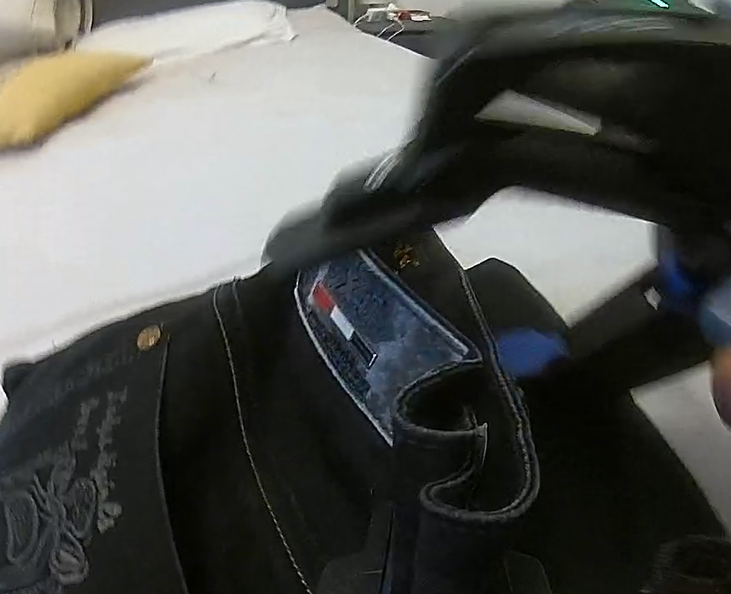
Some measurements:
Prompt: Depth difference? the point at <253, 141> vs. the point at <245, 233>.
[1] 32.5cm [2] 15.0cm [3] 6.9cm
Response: 2

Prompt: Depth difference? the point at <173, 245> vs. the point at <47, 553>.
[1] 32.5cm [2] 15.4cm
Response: 2

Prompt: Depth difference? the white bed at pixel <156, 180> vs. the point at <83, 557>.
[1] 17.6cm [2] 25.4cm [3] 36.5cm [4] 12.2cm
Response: 2

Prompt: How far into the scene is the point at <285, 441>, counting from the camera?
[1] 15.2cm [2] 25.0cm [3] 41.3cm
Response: 1

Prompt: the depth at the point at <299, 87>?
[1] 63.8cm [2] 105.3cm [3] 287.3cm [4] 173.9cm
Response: 1

